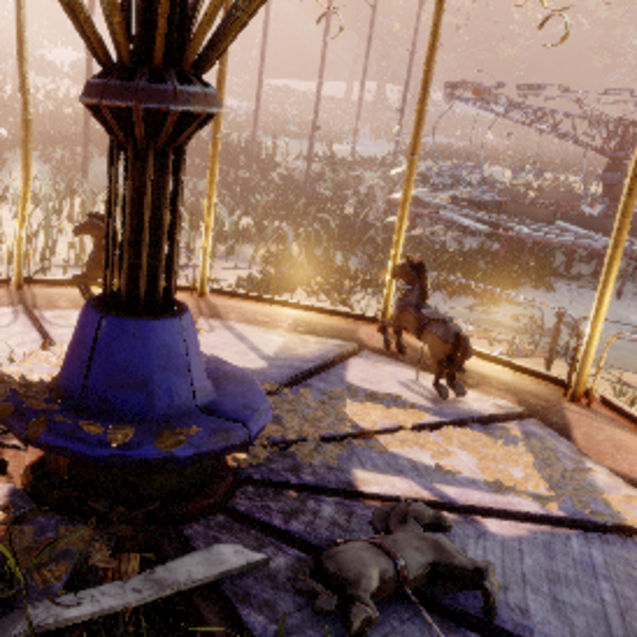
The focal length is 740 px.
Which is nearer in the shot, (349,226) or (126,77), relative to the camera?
(126,77)

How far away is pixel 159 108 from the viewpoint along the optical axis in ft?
11.4

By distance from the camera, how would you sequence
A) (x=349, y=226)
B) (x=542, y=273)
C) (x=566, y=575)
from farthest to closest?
(x=349, y=226), (x=542, y=273), (x=566, y=575)

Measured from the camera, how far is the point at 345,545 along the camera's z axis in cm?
342

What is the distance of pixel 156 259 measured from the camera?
13.1 ft

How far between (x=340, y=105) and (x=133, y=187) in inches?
2972

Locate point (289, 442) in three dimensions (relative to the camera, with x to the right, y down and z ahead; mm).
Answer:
(-237, 855, 5043)

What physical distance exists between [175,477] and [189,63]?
2.14m

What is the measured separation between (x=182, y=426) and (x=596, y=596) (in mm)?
2205

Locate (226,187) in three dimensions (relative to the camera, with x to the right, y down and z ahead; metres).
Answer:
(-3.43, -4.53, 26.16)

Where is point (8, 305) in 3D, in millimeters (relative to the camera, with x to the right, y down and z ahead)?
(-3100, -121, 6949)

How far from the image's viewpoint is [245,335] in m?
7.10

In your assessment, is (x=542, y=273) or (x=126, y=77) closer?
(x=126, y=77)

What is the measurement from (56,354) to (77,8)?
2.09m

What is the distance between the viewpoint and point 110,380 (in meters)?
3.80

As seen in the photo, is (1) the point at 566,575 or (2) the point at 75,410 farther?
(1) the point at 566,575

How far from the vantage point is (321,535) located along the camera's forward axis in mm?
3992

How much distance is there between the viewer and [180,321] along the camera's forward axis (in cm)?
397

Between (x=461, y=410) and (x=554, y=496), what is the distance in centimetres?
128

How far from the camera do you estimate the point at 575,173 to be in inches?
1615

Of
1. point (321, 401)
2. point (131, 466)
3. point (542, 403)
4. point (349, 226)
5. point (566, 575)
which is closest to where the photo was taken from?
point (131, 466)

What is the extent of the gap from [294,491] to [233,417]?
0.76 meters

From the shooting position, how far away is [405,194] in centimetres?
716
